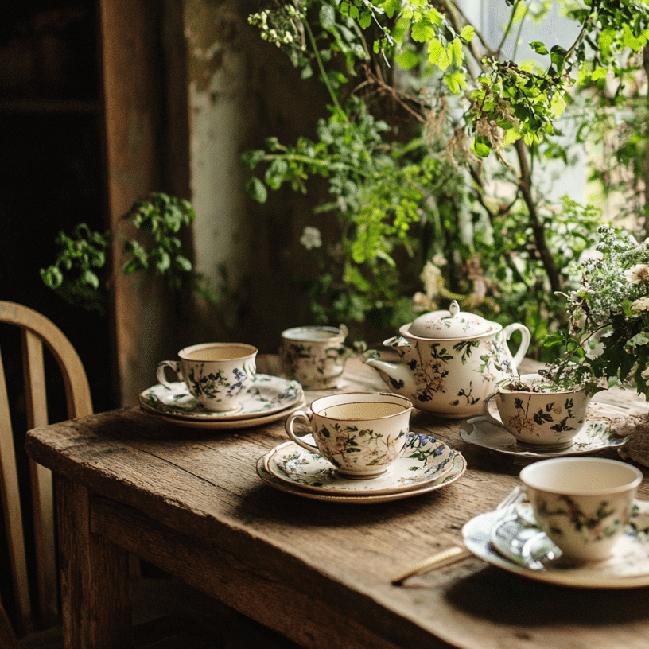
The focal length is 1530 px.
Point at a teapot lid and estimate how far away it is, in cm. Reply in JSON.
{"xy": [450, 324], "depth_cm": 156.1}
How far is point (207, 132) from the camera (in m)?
2.062
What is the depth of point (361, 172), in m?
1.939
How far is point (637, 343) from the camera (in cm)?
137.1
